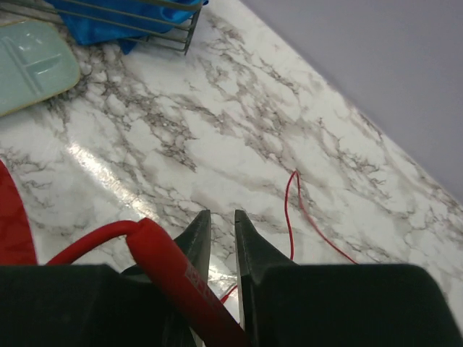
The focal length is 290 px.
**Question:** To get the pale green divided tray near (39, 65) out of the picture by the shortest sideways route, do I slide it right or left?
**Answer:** left

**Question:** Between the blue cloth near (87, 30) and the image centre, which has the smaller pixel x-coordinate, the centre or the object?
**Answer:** the object

